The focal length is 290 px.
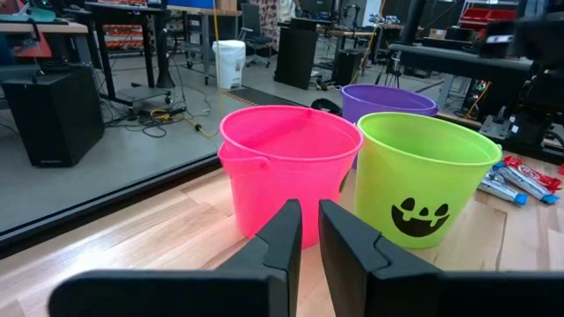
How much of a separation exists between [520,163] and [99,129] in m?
2.698

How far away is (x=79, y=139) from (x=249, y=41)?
3.974 meters

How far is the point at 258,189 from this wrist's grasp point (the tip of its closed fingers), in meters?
0.149

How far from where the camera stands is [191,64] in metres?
5.008

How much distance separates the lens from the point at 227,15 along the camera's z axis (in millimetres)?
3914

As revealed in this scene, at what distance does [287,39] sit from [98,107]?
10.131ft

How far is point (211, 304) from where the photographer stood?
36 mm

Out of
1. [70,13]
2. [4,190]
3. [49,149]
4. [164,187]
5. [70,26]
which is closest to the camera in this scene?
[164,187]

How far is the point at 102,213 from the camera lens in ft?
1.052

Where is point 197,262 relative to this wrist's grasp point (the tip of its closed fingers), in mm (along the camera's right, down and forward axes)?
(-94, 79, 164)

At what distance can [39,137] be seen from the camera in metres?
1.805

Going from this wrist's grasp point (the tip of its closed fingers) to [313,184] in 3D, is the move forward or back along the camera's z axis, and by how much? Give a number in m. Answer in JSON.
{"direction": "forward", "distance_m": 0.138}

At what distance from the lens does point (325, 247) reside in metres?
0.091

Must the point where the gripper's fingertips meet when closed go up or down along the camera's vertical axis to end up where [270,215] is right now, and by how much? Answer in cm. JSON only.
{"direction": "down", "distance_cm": 3.2}

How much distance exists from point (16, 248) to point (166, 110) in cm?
299.7

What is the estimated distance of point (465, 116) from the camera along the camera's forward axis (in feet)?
2.550

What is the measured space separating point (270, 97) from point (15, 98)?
2.725 metres

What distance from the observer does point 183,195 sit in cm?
36.7

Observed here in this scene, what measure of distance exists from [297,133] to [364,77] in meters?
5.236

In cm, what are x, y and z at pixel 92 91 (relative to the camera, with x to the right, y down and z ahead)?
(-150.7, -55.3, 222.6)

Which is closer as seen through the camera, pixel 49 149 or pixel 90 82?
pixel 49 149

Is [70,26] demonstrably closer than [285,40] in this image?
Yes

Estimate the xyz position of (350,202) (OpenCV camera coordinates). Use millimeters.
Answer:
(88, 56, 382)

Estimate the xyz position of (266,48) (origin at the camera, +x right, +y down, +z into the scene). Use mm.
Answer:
(-363, -2278, 5770)

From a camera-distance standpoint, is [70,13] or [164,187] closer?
[164,187]

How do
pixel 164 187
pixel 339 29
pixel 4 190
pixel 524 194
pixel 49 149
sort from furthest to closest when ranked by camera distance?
1. pixel 339 29
2. pixel 49 149
3. pixel 4 190
4. pixel 524 194
5. pixel 164 187

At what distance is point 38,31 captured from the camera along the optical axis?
6.244 ft
